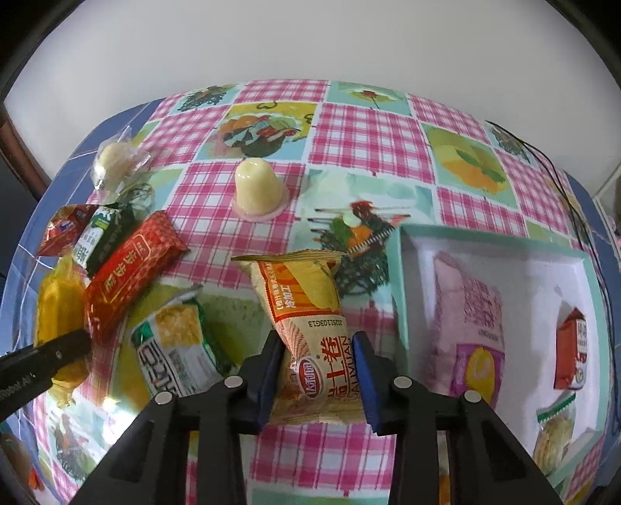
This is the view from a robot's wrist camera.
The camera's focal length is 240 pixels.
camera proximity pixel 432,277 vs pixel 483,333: pixel 483,333
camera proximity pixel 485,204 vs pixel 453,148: pixel 485,204
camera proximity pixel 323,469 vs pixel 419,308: pixel 323,469
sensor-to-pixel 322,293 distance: 11.4 cm
